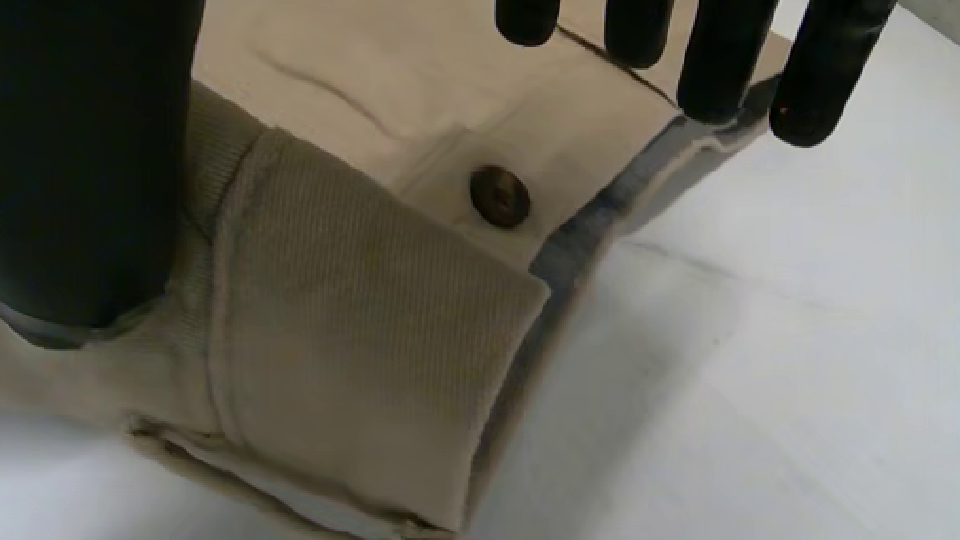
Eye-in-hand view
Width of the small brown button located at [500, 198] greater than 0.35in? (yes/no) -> Yes
